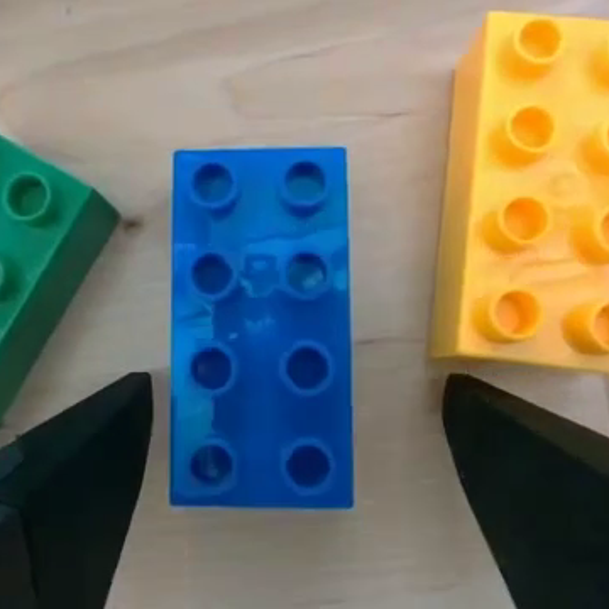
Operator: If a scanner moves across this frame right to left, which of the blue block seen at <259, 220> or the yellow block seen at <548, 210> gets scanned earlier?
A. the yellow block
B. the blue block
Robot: A. the yellow block
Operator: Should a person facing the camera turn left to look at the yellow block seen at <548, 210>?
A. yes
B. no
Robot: A. yes
